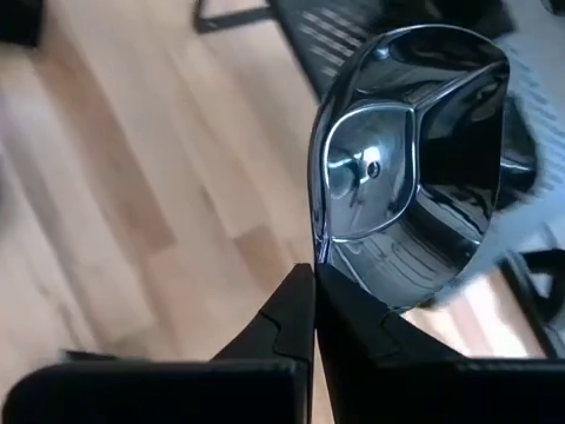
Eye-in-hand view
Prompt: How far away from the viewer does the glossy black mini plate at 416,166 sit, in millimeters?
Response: Close to 149 mm.

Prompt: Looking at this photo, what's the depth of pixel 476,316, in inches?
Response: Around 17 in.

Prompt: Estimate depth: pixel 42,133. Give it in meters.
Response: It's 0.30 m away.

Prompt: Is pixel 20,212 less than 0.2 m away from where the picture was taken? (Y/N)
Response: N

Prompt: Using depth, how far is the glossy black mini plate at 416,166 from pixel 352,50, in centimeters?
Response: The distance is about 15 cm.

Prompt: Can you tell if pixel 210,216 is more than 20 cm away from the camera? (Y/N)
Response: Y

